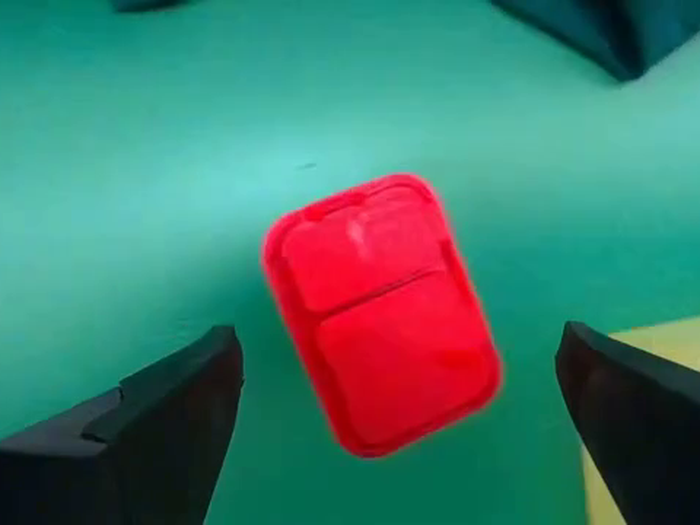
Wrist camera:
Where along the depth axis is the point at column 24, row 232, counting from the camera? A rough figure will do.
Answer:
0.18m
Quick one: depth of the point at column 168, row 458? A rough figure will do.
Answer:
0.07m
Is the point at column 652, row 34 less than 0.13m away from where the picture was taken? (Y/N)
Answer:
N
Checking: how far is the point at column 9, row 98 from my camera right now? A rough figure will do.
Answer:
0.18m
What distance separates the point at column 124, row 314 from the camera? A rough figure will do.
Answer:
0.19m
